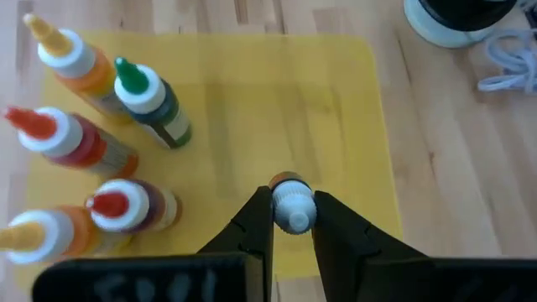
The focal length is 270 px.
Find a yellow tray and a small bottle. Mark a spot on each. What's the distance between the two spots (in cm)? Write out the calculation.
Yellow tray: at (278, 95), depth ≈ 28.1 cm
Small bottle: at (144, 92), depth ≈ 16.6 cm
Offset across the image ≈ 8.9 cm
Depth offset = 28.1 - 16.6 = 11.5 cm
Distance = sqrt(offset across the image^2 + depth offset^2) = sqrt(8.9^2 + 11.5^2) = 14.5 cm
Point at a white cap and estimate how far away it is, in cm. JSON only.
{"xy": [295, 210], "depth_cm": 8.8}
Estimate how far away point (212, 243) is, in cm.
6.3
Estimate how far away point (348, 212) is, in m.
0.08
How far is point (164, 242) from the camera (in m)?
0.24
